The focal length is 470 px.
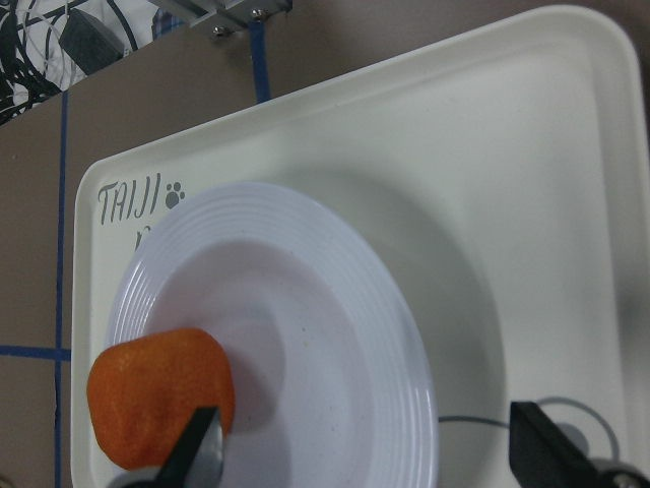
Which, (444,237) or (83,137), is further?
(83,137)

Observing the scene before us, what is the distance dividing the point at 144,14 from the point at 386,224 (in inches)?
14.39

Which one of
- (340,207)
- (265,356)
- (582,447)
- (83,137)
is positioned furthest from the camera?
(83,137)

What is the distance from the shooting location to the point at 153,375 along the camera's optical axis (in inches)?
9.07

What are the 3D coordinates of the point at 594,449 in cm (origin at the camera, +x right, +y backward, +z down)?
(9.8, -17.3, 7.7)

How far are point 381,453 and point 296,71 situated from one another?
204 mm

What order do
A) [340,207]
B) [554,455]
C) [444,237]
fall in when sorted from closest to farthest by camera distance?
[554,455] < [444,237] < [340,207]

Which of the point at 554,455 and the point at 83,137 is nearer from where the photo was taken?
the point at 554,455

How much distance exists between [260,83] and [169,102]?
8.8 centimetres

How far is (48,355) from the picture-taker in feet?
1.346

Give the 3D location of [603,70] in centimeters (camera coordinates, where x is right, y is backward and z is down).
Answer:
(10.5, -17.9, -6.5)

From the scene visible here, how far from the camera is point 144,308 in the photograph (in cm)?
28.4

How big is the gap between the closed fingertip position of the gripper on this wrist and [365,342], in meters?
0.046

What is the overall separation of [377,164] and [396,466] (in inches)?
5.38

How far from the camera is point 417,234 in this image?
0.219m

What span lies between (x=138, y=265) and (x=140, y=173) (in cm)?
9.1

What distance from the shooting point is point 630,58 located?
0.562 ft

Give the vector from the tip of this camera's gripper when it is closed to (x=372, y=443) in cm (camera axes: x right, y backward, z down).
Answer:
(0.7, -4.5, 2.8)

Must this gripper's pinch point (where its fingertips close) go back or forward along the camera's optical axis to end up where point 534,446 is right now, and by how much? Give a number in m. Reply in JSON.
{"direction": "back", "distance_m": 0.032}

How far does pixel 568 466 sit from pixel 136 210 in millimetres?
316

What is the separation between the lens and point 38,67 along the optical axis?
57.0 cm

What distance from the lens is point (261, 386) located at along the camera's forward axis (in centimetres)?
26.5

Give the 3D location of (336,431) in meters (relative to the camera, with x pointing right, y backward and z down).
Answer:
(0.003, -0.236, 0.096)

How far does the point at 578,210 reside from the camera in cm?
18.2

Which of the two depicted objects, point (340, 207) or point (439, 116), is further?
point (340, 207)

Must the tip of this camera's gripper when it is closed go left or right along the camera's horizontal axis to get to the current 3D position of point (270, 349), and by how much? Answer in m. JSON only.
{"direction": "left", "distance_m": 0.045}

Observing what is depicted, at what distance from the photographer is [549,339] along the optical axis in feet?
0.604
